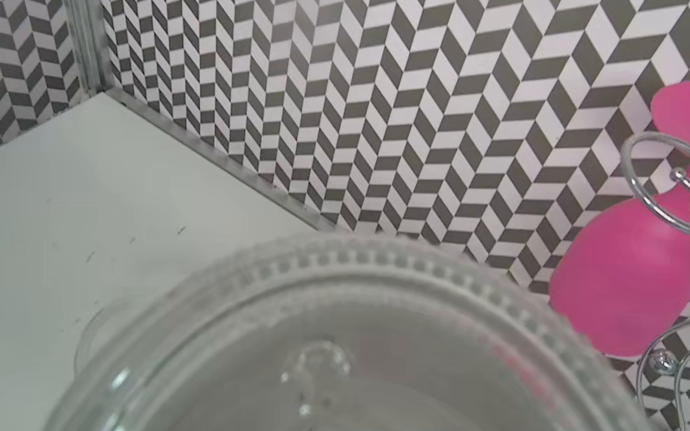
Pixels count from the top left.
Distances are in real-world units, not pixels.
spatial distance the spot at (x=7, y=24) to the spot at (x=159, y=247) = 30.1 cm.
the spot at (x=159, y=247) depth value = 53.8 cm.
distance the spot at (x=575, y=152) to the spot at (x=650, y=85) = 6.7 cm.
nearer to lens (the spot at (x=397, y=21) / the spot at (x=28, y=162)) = The spot at (x=397, y=21).
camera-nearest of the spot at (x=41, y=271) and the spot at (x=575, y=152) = The spot at (x=575, y=152).
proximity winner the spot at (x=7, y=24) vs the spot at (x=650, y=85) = The spot at (x=650, y=85).
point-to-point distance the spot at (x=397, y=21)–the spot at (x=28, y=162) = 46.4 cm.
